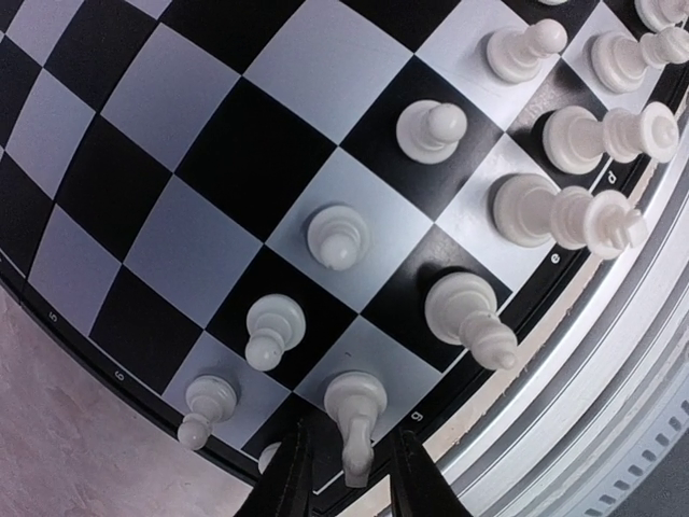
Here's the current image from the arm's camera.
The approach-axis offset between the TCP and the black square at [429, 185] is 3 centimetres.
To aim directly at the black square at [429, 185], the end effector must shift, in its own camera frame, up.
For the TCP to aim directly at the white pawn at [518, 53], the required in-plane correction is 4 centimetres to the right and 10 centimetres up.
In the wrist view, the vertical jog that puts the tool tip in line with the board at [178, 134] is 8 centimetres up.
The left/right displacement of the black square at [429, 185] relative to the tool tip is 2 centimetres to the right.
Along where the gripper points, the separation between its tips and the board at [178, 134] is 3 centimetres.
Relative to my fingers, the board at [178, 134] is on my left.
The approach depth from the fingertips to the white pawn at [518, 53] is about 3 centimetres.
